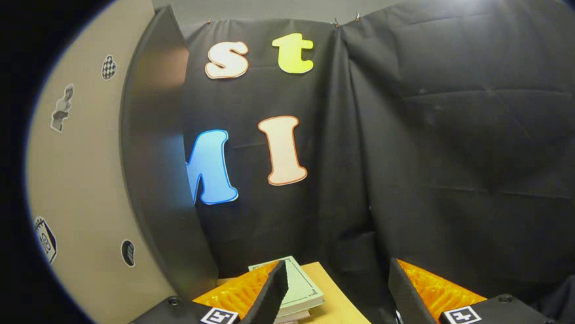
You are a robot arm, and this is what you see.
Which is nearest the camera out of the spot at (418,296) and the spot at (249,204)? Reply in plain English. The spot at (418,296) is nearer the lens.
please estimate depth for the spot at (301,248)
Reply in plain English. 771 mm, roughly.
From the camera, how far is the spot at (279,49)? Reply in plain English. Its depth is about 768 mm.
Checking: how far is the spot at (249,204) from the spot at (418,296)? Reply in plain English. The distance is about 680 mm.
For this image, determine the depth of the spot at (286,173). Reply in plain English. I'd estimate 752 mm.
